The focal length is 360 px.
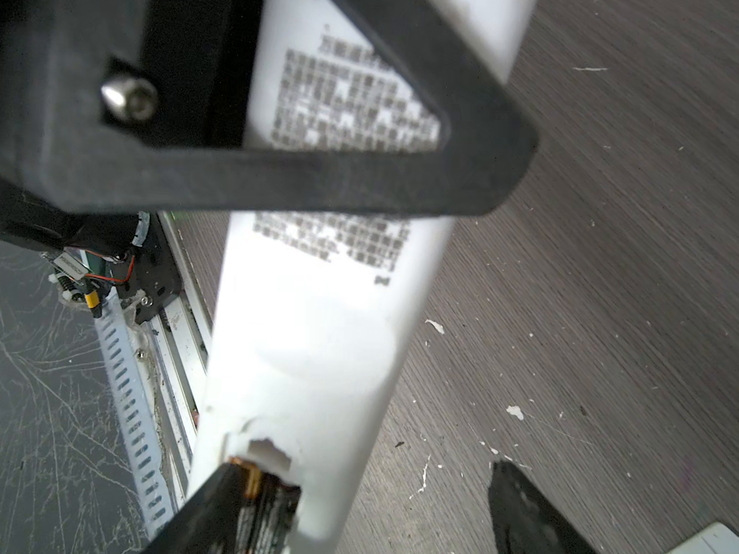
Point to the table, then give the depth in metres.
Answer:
[711, 228], 0.226 metres

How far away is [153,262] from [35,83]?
0.37 metres

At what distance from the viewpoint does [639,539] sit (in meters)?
0.21

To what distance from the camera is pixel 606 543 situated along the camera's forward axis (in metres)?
0.21

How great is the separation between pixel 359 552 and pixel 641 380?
21.8cm

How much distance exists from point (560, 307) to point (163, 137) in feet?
0.82

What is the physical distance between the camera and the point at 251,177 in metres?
0.06

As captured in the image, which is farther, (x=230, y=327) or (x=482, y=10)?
(x=230, y=327)

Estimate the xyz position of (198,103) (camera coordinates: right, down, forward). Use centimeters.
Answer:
(-3.2, -3.0, 6.6)

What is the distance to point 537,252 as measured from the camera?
257 millimetres

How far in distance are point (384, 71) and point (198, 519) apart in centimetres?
8.9

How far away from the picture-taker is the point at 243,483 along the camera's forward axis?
0.310 feet

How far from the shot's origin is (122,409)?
1.172ft

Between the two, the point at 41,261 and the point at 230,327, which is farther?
the point at 41,261

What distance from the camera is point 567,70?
0.28m

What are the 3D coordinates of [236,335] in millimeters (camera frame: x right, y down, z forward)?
(-32, 13, 85)

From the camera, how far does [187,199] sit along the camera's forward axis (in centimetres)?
6.0

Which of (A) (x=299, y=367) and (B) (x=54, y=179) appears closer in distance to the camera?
(B) (x=54, y=179)
